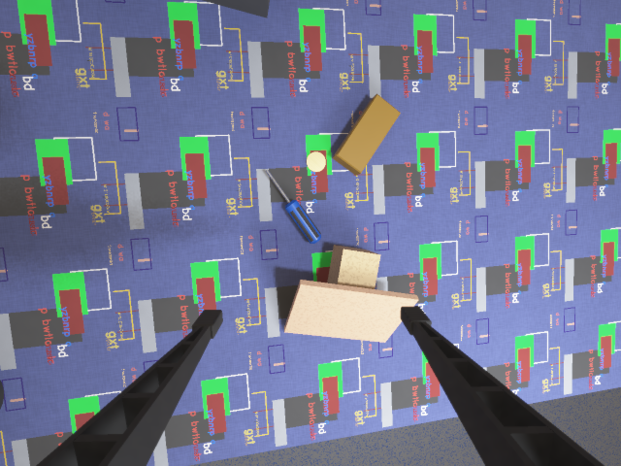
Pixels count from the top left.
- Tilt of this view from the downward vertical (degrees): 10°
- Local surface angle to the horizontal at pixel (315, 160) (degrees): 0°
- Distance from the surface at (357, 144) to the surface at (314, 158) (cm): 5.6 centimetres
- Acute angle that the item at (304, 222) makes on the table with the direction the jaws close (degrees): 56°
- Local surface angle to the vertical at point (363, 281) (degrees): 90°
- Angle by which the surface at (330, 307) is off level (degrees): 38°
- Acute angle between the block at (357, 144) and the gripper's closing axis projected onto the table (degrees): 55°
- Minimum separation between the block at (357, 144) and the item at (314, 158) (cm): 0.9 centimetres
